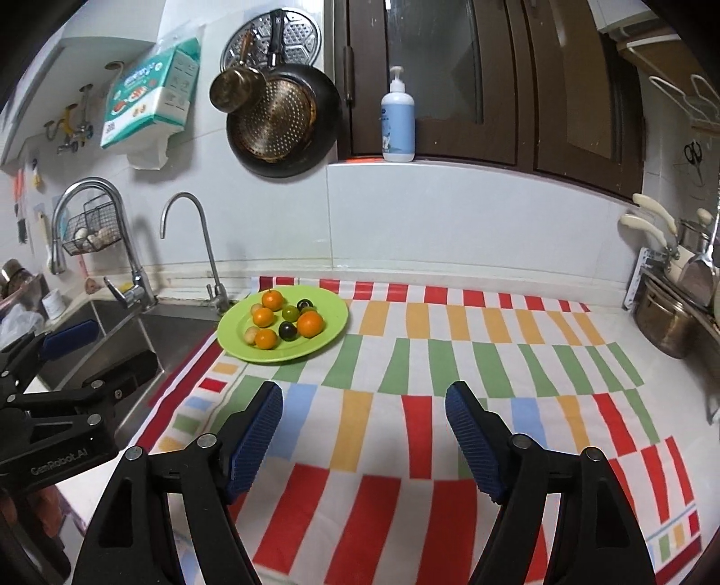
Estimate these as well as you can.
Query: which one closer to camera, pixel x=321, y=528 or pixel x=581, y=344? Reply in plain English.
Result: Pixel x=321, y=528 and pixel x=581, y=344 differ in depth, and the closer of them is pixel x=321, y=528.
Query: Tell me if pixel x=330, y=477 is farther away than pixel x=306, y=213. Answer yes or no.
Result: No.
Query: dist pixel x=369, y=426 to pixel x=321, y=528? Reply in plain English.
Result: The direct distance between pixel x=369, y=426 and pixel x=321, y=528 works out to 12.4 centimeters.
Query: is the camera less than 13 centimeters away from pixel x=455, y=522
Answer yes or no.
Result: No.
Query: Determine the distance from pixel x=270, y=492 to pixel x=455, y=522. Reply in plain English.
Result: Pixel x=455, y=522 lies at a distance from pixel x=270, y=492 of about 17.0 centimeters.
Query: How far off is pixel x=369, y=426 from whoever took this picture? Reply in plain English.
Result: From the lens, pixel x=369, y=426 is about 28.0 centimeters away.
Query: Camera-to-pixel x=270, y=492 range? Reply in plain English.
Result: The estimated depth of pixel x=270, y=492 from the camera is 20.9 centimeters.
